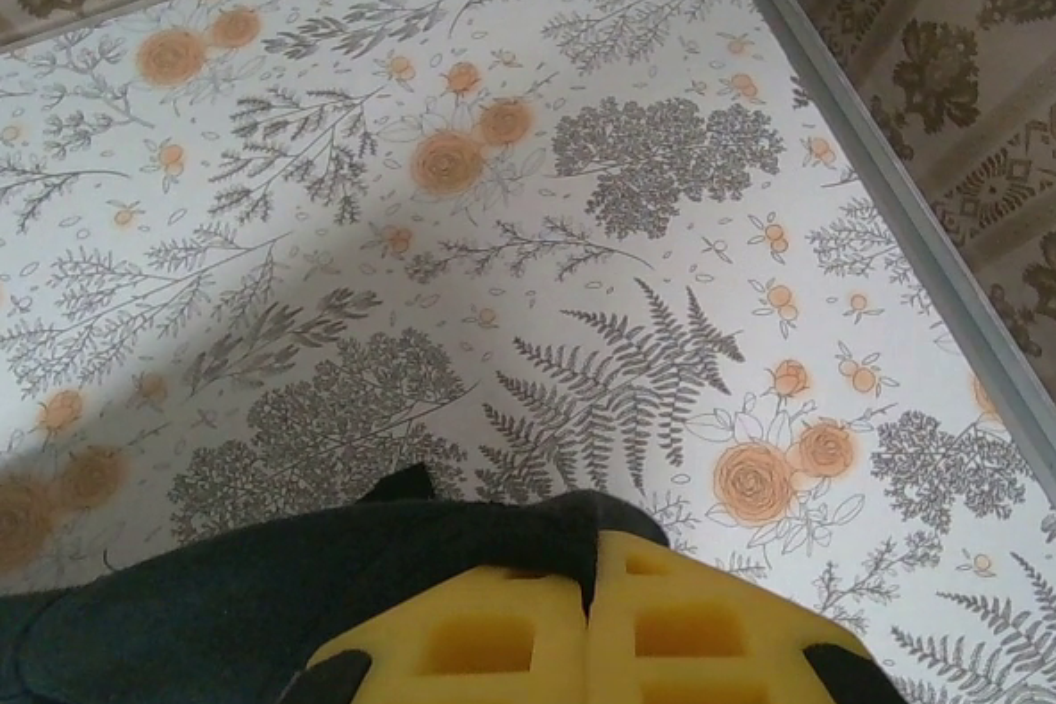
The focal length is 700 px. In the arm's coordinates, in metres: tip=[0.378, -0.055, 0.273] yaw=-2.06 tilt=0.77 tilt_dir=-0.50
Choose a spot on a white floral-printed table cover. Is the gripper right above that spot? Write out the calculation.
White floral-printed table cover: pixel (473, 191)
Where the gripper would land: (577, 547)
Offset right in the image ≈ -0.054 m
Offset up in the image ≈ 0.189 m
Image right, in the arm's axes = (cos(yaw), sin(yaw)) = (cos(-2.06), sin(-2.06)) = (-0.470, -0.883)
Image up, in the arm's axes = (-sin(yaw), cos(yaw)) = (0.883, -0.470)
Move = offset right × image right + offset up × image up = -0.054 × (-0.470, -0.883) + 0.189 × (0.883, -0.470) = (0.192, -0.041) m
New position = tip + move = (0.378, -0.055) + (0.192, -0.041) = (0.570, -0.096) m
Distance to move = √(0.192² + (-0.041)²) = 0.196 m
Lined up (within 0.02 m)? 0.196 ≥ 0.02, so no
